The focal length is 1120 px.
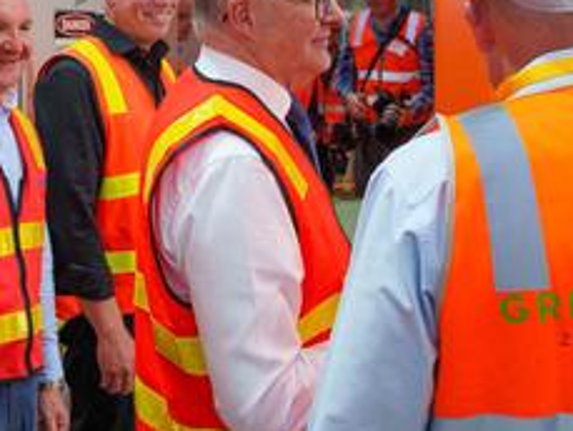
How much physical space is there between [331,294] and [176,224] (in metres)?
0.26

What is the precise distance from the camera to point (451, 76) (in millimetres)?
3249

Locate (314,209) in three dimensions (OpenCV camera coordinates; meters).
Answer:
(0.04, -0.01, 1.68)

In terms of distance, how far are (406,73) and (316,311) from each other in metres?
5.45

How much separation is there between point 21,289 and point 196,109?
96 cm

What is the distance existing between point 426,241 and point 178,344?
0.69 m

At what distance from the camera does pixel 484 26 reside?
1297 millimetres

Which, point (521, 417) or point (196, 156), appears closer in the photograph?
point (521, 417)

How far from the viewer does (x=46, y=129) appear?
2.95 meters

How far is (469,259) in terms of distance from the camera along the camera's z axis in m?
1.16

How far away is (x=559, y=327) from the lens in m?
1.16

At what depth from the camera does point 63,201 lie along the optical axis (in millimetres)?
2909

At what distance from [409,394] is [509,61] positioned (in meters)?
0.39

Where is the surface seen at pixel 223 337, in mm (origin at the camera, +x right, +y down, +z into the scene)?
(-88, 169, 1584)

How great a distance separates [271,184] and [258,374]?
27 centimetres

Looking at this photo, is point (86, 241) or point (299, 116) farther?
point (86, 241)

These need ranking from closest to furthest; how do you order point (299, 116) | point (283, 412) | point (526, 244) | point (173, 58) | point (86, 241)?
point (526, 244), point (283, 412), point (299, 116), point (86, 241), point (173, 58)

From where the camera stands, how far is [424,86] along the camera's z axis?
7003 mm

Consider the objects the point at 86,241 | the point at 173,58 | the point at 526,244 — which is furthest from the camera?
the point at 173,58

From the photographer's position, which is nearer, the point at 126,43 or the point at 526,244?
the point at 526,244

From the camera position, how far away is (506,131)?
1180mm

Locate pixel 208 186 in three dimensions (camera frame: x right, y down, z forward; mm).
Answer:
(-111, -42, 1600)

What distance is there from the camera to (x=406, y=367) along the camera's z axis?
1195 mm
